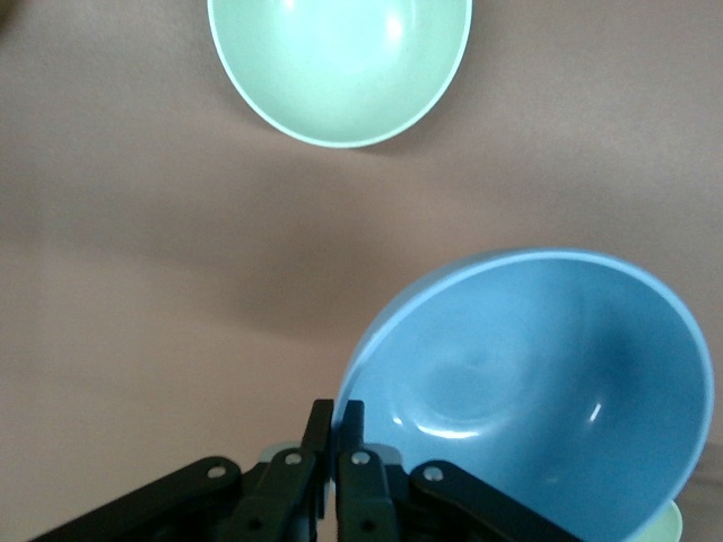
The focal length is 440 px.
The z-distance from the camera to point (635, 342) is 160 mm.
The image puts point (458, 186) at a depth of 309 mm.
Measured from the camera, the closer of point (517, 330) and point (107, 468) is point (517, 330).
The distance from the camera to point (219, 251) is 328 mm.
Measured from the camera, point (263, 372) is 367 mm away.
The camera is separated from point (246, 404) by 379 mm.
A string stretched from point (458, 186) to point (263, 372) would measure 216 mm.
